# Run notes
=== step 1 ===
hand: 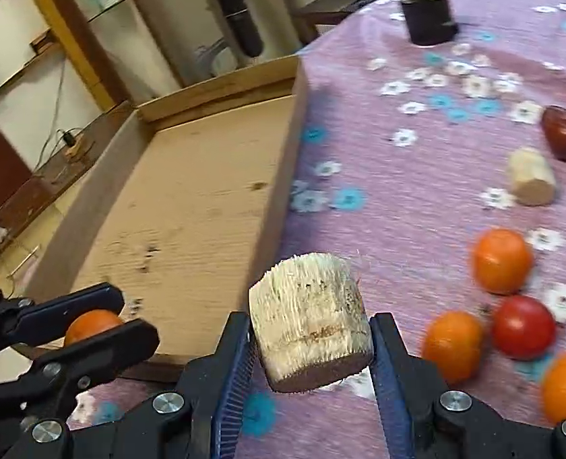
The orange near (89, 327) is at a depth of 16.4 cm.
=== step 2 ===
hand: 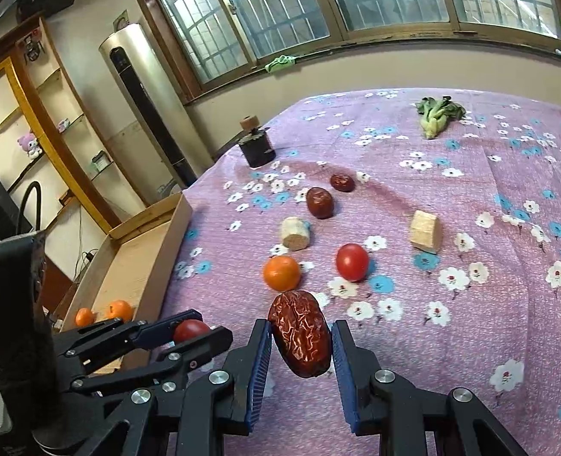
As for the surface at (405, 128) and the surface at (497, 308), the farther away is the surface at (405, 128).
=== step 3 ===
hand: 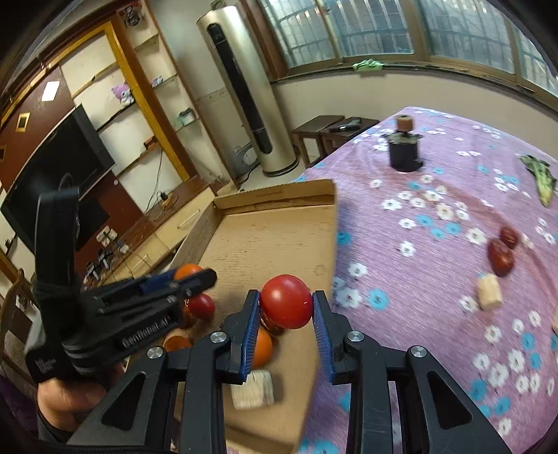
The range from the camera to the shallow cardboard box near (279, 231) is 28.9 cm.
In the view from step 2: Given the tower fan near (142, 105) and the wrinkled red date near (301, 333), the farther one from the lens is the tower fan.
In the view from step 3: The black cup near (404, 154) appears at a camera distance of 29.3 cm.
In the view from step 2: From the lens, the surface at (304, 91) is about 140.6 cm away.
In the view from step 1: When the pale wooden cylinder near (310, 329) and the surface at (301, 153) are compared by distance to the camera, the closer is the pale wooden cylinder near (310, 329).
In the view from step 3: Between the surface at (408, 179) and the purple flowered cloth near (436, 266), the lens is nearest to the purple flowered cloth near (436, 266).
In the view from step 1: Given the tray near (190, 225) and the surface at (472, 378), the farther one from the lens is the tray near (190, 225).
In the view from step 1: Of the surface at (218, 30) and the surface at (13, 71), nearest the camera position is the surface at (13, 71).
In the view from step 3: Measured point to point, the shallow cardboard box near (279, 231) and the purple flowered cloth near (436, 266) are 20.2 cm apart.
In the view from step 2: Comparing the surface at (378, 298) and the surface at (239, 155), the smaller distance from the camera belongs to the surface at (378, 298).
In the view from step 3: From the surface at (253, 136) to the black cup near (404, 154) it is 174.6 cm.
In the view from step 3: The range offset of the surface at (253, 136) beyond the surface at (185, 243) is 154.2 cm.
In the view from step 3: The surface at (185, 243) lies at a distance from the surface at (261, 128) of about 170.0 cm.
